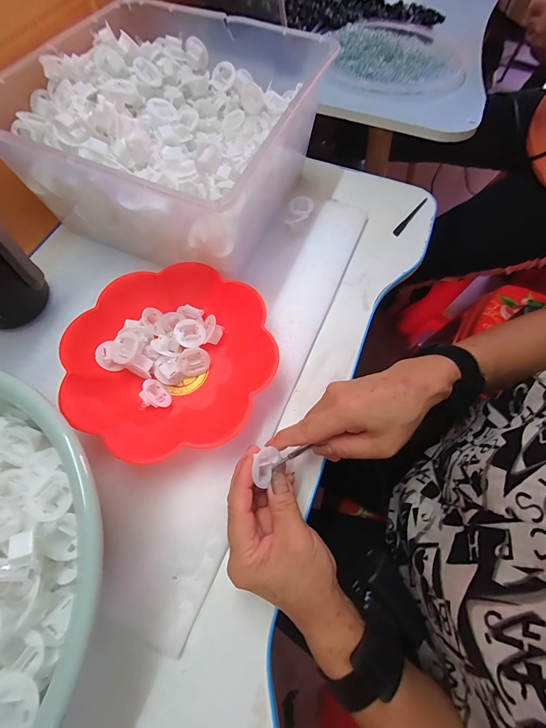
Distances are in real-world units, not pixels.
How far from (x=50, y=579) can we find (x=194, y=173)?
36.7cm

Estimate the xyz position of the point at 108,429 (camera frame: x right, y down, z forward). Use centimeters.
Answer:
(-14.7, 5.9, 29.1)

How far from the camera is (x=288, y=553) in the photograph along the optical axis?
0.23 metres

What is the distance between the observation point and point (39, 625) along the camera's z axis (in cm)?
21.8

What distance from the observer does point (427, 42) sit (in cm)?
51.7

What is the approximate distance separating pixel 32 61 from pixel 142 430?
1.318ft

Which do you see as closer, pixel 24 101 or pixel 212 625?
pixel 212 625

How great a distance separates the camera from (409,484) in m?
0.34

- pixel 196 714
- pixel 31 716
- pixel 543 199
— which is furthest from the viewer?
pixel 543 199

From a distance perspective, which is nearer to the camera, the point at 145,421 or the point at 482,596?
the point at 482,596

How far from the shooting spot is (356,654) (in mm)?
232

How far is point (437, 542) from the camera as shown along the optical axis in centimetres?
26.8

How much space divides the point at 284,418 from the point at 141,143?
0.31 metres

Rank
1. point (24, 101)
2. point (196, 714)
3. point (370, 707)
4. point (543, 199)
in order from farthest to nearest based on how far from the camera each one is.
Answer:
point (543, 199), point (24, 101), point (196, 714), point (370, 707)

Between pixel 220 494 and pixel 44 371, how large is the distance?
0.23m

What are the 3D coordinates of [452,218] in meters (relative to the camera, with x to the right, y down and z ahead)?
(0.410, -0.331, 0.725)

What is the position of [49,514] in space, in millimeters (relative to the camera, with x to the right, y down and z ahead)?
(-159, 107, 232)

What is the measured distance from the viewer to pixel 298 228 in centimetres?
41.8

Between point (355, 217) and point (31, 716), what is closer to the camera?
point (31, 716)

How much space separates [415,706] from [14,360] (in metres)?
0.47

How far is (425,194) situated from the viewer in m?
0.46

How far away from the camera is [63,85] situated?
1.097 feet

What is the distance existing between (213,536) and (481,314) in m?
0.64
